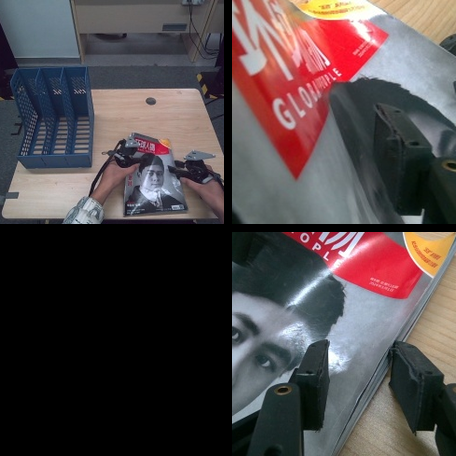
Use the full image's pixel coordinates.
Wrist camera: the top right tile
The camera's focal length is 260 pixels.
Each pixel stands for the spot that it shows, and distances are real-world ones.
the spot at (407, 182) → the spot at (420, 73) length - 12.0 centimeters
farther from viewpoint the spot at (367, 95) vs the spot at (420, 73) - The spot at (420, 73)
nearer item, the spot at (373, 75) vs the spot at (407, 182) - The spot at (407, 182)
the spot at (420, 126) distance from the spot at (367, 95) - 3.6 centimeters
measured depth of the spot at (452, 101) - 17.5 centimeters
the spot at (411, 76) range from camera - 18.0 centimeters
